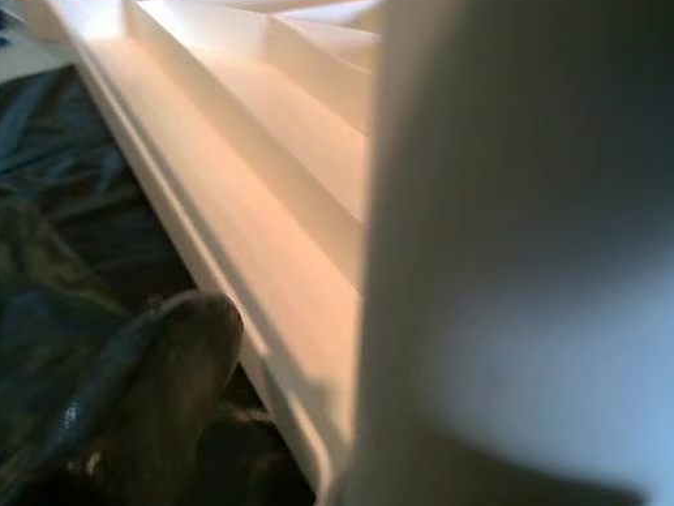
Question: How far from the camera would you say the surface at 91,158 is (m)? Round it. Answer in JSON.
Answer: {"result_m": 0.29}

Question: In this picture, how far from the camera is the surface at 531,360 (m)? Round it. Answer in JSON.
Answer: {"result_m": 0.06}

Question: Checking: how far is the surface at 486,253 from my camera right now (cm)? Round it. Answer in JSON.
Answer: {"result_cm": 6}

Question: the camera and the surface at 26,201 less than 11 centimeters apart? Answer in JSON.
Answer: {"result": false}

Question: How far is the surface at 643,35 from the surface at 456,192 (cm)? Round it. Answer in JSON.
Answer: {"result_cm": 3}

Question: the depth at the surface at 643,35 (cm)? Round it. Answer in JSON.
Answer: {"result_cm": 5}

